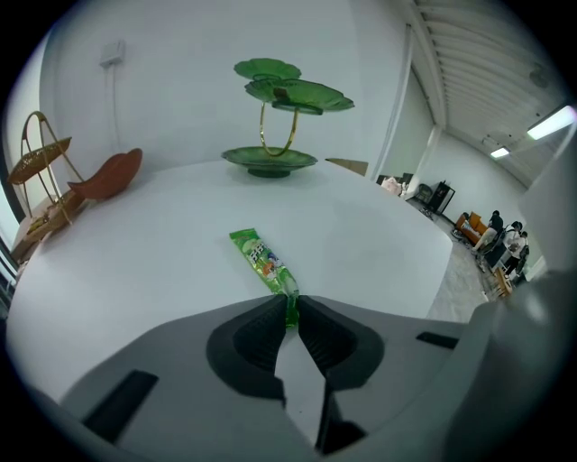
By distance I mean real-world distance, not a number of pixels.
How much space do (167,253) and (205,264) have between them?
0.184 feet

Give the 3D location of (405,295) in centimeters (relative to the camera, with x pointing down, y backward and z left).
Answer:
(7.6, -11.9, -13.1)

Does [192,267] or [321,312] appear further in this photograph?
[192,267]

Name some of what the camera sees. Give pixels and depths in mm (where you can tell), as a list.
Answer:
- glossy green leaf-shaped dish [268,161]
- white table [125,270]
- green snack packet [264,261]: 130 mm

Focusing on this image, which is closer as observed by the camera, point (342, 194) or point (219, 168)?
point (342, 194)

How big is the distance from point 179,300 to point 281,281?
0.095 metres

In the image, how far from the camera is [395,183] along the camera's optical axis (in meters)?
2.153

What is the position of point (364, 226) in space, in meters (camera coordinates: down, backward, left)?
(-0.003, -0.210, -0.123)

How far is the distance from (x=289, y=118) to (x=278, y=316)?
0.780 metres

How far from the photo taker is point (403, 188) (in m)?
2.750

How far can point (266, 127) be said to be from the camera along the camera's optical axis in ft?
1.789

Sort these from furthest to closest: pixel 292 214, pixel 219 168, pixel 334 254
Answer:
pixel 219 168, pixel 292 214, pixel 334 254

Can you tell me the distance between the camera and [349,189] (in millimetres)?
334

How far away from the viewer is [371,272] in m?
0.142

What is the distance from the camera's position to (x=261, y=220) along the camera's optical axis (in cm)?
19.1

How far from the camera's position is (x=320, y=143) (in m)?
0.760

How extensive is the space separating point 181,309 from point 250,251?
84 millimetres

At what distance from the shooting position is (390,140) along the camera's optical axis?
1.090 m
